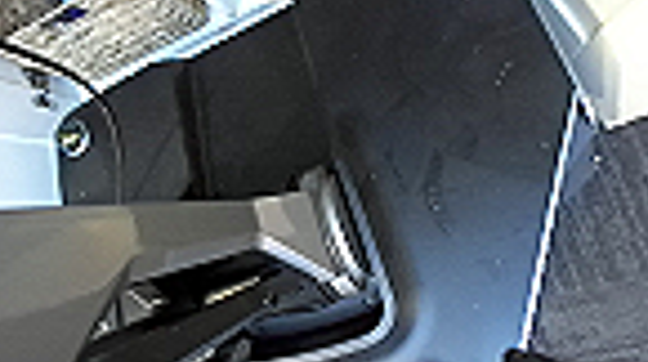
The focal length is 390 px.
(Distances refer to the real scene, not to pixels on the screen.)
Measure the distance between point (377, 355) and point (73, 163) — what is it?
489 millimetres

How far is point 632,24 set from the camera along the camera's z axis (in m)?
0.39

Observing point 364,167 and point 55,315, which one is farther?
point 364,167

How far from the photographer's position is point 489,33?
1.299 feet

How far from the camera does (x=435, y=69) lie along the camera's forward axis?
1.339ft

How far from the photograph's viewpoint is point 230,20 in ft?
2.31

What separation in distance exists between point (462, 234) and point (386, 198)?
8.0cm

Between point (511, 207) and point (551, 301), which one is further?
point (551, 301)

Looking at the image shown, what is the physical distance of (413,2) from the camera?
1.393 feet

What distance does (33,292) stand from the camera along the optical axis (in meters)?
0.11

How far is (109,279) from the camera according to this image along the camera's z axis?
5.22 inches

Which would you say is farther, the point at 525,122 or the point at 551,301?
the point at 551,301

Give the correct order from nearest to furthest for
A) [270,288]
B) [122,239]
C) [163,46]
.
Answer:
[122,239] < [270,288] < [163,46]

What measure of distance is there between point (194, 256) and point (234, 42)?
43.4 centimetres

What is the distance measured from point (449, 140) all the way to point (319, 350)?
0.24 m

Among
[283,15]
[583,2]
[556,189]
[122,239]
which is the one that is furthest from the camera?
[283,15]

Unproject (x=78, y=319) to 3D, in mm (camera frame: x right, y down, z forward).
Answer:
(-76, 43, 117)

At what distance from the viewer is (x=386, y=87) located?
42.2 centimetres

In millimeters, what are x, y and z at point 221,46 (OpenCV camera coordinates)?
(-148, -194, 555)

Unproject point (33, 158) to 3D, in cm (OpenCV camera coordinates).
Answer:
(-48.7, -3.7, 62.9)

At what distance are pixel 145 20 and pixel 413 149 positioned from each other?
0.51 metres

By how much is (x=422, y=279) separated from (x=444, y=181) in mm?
98

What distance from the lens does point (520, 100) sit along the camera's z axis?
1.246ft
